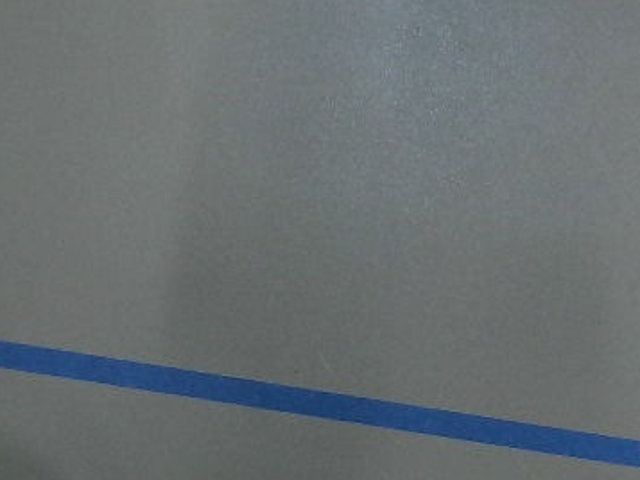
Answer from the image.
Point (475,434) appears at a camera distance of 0.306 m.
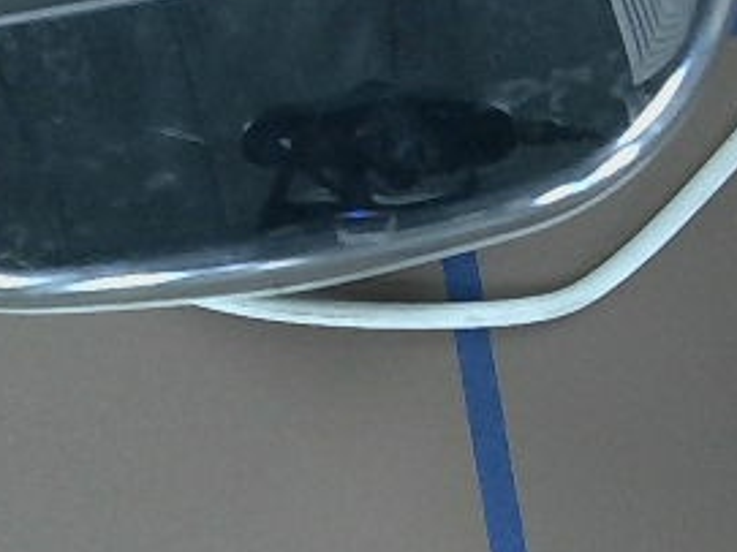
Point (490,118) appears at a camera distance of 0.179 m.
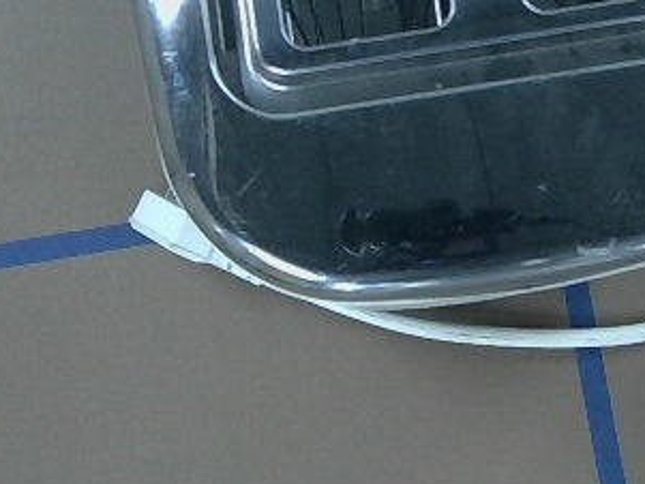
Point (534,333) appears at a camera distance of 0.382 m.
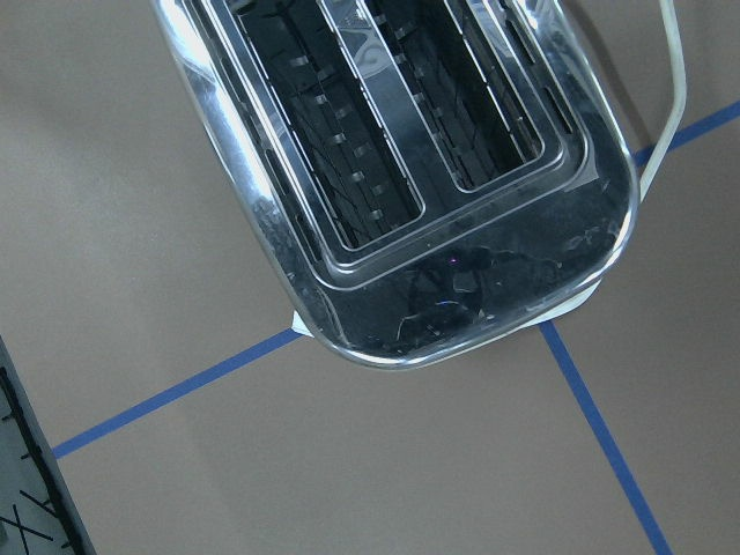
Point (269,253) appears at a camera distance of 0.231 m.
